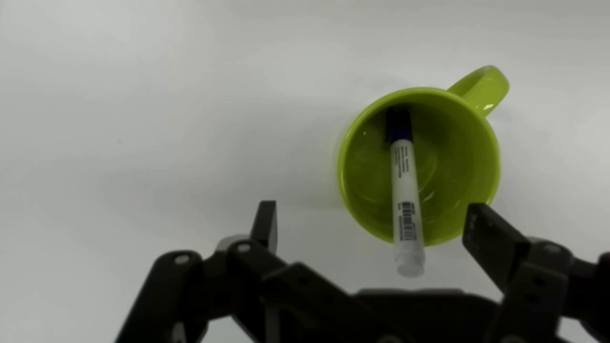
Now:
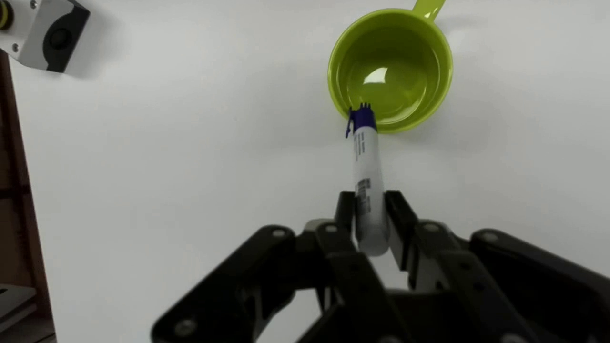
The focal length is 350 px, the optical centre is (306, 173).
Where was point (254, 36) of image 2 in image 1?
[166, 48]
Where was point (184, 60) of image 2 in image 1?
[67, 50]
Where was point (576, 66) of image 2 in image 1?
[511, 183]
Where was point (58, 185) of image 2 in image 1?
out of view
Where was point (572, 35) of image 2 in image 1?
[514, 149]
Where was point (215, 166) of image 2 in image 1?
[81, 194]
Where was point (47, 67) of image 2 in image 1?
out of view
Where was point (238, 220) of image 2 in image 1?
[97, 267]
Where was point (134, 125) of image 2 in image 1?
out of view
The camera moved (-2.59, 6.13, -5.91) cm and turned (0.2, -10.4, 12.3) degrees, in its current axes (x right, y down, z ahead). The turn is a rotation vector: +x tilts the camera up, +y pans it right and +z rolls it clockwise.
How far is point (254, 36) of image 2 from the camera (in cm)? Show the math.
Same point in image 1: (166, 48)
Lens distortion: small
With the camera's turn undone = (166, 48) rotated by (-0.2, 10.4, -12.3) degrees = (214, 81)
Parallax in y = 81 - 36 = 45 px
Pixels from centre = 81 - 173 = -92 px
Depth = (focal length · move down - pixels from centre · move ahead) / parallax = (350 · 6.13 - (-92) · (-5.91)) / 45 = (2145.5 - 543.72) / 45 = 1601.78 / 45 = 35.6 cm
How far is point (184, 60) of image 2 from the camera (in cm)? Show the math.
Same point in image 1: (67, 50)
Lens distortion: small
With the camera's turn undone = (67, 50) rotated by (-0.2, 10.4, -12.3) degrees = (133, 106)
Parallax in x = 133 - 184 = -51 px
Pixels from centre = 133 - 306 = -173 px
Depth = (focal length · move right - pixels from centre · move ahead) / parallax = (350 · (-2.59) - (-173) · (-5.91)) / (-51) = (-906.5 - 1022.43) / (-51) = -1928.93 / (-51) = 37.8 cm
